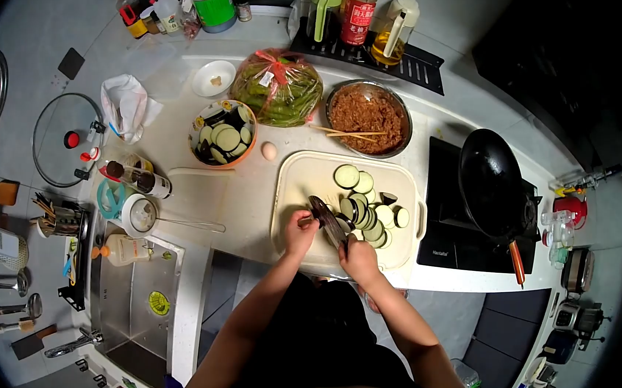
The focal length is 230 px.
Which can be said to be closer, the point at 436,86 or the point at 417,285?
the point at 436,86

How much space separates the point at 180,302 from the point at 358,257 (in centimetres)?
55.8

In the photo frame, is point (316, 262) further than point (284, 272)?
Yes

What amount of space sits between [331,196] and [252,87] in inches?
14.50

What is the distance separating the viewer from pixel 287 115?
1.957 feet

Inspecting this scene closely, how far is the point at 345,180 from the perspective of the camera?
60.7 cm

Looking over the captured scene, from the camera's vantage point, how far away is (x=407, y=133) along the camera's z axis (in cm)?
62.6

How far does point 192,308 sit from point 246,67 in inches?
29.67

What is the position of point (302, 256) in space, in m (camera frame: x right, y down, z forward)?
(-0.018, 0.139, 0.491)

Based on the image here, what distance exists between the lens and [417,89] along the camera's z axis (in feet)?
2.041

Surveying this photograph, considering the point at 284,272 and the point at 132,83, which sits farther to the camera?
the point at 132,83

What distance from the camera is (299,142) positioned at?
2.205 ft

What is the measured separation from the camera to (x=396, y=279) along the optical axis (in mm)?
593

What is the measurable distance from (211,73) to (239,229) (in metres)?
0.550

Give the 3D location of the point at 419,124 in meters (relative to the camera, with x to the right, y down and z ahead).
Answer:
(0.390, -0.245, 0.718)

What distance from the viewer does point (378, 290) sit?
0.388m

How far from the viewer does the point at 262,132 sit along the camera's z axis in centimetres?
67.6

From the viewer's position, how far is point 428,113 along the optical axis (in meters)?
0.719

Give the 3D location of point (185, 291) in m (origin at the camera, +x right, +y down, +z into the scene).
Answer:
(-0.382, 0.302, 0.571)

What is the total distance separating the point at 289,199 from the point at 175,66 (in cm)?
62.7

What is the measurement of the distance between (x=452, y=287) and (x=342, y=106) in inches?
27.71
